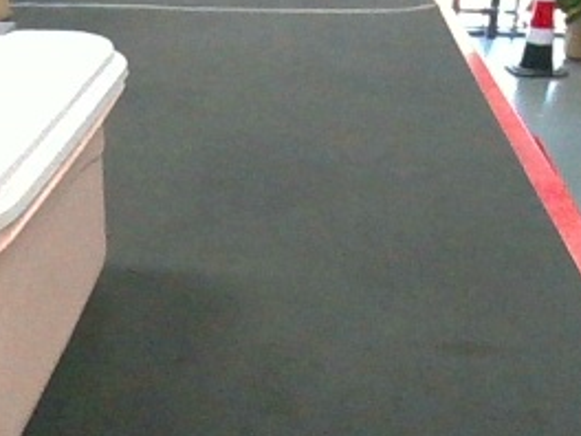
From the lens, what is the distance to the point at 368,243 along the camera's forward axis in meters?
0.719

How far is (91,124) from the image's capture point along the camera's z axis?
51.4 cm

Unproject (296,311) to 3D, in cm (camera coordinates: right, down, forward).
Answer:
(0.4, 6.5, 60.8)

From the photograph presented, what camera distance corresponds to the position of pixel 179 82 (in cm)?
117.3

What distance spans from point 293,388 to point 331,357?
0.043 m

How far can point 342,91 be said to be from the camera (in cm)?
114.4

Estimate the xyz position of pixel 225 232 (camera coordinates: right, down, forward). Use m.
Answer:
(-0.054, 0.014, 0.736)

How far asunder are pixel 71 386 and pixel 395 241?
30.9 cm

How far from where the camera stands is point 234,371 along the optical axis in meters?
0.535

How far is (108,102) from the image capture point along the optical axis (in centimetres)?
54.1

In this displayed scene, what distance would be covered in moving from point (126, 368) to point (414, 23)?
3.727ft

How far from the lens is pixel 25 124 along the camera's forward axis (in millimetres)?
442

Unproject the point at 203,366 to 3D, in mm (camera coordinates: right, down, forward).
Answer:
(-54, 92, 540)

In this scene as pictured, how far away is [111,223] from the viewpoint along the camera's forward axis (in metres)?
0.747

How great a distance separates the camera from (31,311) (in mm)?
446
